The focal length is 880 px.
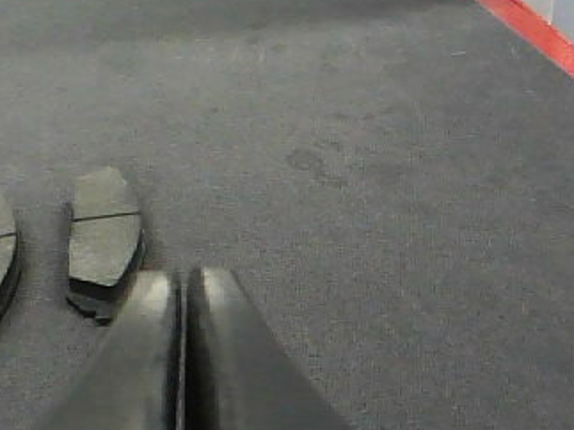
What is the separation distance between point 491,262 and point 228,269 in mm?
120

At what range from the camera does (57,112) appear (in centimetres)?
55.0

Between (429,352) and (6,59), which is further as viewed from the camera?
(6,59)

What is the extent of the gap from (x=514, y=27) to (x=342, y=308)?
35.9 cm

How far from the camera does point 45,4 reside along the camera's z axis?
0.73 meters

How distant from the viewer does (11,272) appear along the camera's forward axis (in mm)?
393

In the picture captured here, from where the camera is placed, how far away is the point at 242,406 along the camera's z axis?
86mm

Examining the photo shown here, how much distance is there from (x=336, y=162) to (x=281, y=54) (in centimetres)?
16.1

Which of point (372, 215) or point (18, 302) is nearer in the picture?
point (18, 302)

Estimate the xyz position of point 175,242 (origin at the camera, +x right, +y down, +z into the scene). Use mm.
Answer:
(-55, 14, 430)

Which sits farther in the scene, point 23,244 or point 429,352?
point 23,244

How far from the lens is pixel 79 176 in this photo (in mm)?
482

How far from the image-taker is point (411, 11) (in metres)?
0.70

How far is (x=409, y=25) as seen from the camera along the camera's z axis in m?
0.67

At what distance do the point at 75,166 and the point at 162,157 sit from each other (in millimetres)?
50

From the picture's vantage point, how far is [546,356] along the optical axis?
1.223ft

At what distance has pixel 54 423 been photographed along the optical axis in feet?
0.26

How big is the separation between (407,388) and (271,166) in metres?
0.17

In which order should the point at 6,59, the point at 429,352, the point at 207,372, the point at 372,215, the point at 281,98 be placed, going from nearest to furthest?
the point at 207,372 → the point at 429,352 → the point at 372,215 → the point at 281,98 → the point at 6,59

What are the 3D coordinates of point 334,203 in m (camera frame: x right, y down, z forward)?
(0.024, -0.006, 0.462)

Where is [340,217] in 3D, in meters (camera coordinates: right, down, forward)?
(0.026, 0.001, 0.451)

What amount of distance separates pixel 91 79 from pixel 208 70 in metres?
0.08

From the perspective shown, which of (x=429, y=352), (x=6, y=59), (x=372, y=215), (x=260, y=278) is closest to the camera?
(x=429, y=352)
